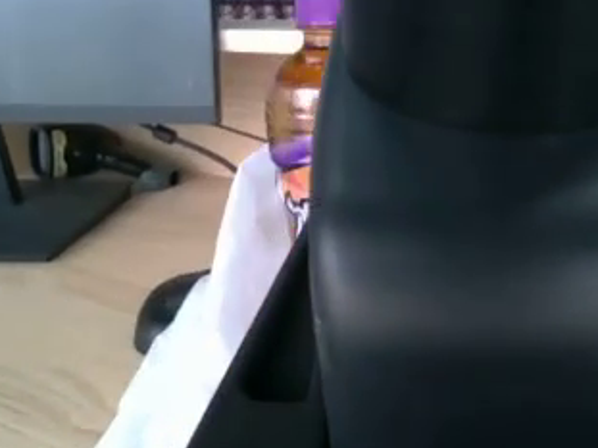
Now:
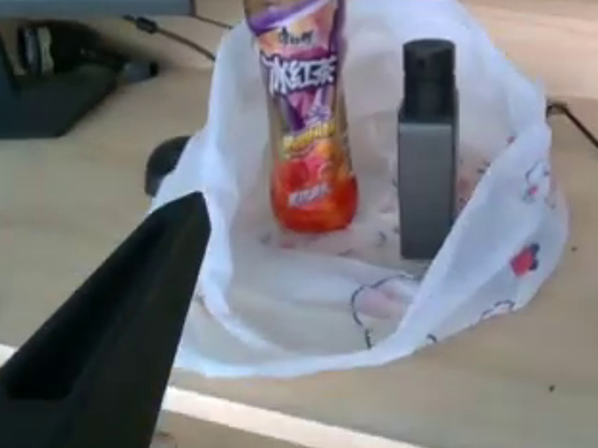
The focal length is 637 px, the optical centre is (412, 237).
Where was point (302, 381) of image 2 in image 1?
out of view
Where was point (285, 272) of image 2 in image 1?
out of view
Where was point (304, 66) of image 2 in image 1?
hidden
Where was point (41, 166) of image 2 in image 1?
[19, 301]
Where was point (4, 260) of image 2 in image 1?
out of view
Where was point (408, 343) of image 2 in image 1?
out of view
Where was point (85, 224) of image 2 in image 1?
[50, 392]
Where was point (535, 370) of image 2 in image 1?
out of view
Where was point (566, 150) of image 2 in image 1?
out of view
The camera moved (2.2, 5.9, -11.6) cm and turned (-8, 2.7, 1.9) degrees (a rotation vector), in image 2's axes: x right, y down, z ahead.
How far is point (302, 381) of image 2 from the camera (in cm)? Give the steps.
In image 1: out of view, so can't triangulate
Depth ≈ 33.9 cm
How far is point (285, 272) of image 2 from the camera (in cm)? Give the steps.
In image 1: out of view, so can't triangulate
Depth ≈ 42.4 cm
